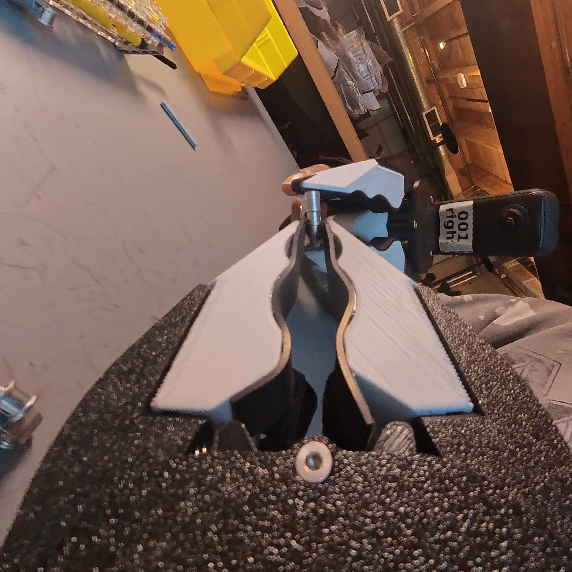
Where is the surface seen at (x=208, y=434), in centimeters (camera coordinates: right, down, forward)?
(-1.4, 2.8, 6.6)

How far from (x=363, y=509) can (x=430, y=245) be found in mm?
232

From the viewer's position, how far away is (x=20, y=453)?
4.09 inches

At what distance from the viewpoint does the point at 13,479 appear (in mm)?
100

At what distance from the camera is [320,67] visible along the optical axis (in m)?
0.567

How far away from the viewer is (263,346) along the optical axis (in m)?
0.080

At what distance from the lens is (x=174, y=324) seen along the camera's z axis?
87 millimetres

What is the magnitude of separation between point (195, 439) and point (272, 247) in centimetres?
6.6

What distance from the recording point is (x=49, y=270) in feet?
0.427

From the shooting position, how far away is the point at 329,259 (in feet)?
0.385

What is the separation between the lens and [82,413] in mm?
70

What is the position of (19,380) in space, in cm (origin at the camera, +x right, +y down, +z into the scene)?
(-7.9, 2.8, 11.0)

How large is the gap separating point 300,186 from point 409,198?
0.383 feet

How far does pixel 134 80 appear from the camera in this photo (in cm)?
23.6

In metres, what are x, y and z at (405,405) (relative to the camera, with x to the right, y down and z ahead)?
(0.025, 0.024, 0.065)

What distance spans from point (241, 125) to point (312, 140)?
0.968 feet
